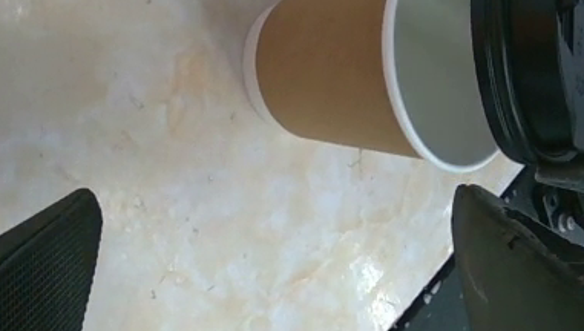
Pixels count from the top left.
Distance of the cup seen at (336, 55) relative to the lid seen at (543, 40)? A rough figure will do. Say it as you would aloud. seventy-two millimetres
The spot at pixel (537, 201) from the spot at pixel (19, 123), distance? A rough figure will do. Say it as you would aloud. three hundred sixty-two millimetres
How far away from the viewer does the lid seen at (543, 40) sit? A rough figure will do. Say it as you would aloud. one hundred ninety millimetres
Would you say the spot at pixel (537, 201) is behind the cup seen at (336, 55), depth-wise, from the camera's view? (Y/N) Y
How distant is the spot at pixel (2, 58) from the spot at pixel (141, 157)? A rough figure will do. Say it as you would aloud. sixty-four millimetres
